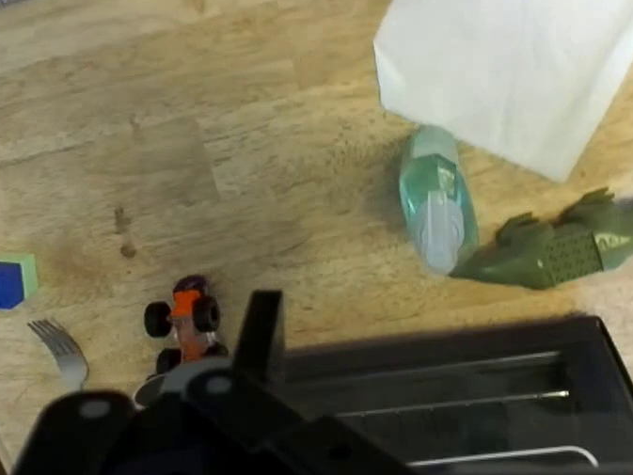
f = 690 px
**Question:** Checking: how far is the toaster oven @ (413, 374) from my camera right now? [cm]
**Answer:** 50.0

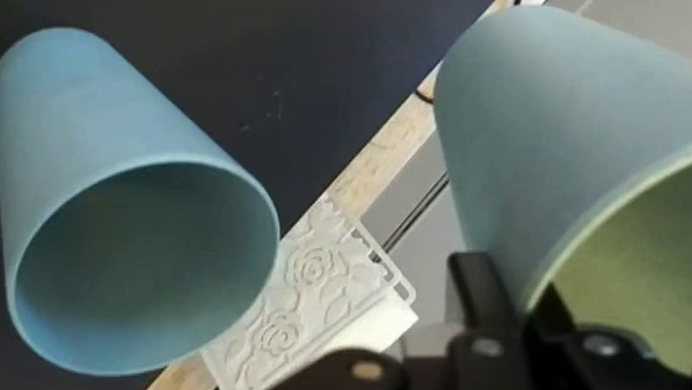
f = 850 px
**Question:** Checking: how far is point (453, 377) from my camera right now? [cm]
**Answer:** 12.0

